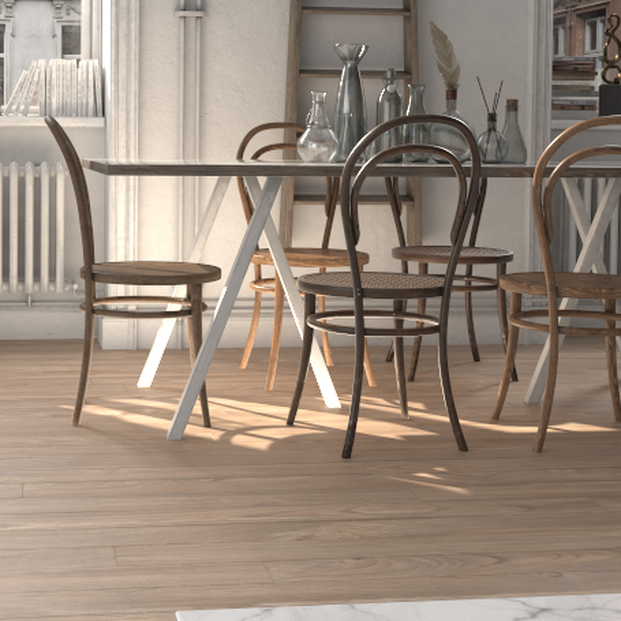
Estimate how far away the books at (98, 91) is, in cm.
521.6
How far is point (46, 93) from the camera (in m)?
5.18
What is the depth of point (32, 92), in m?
5.15
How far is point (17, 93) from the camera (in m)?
5.12
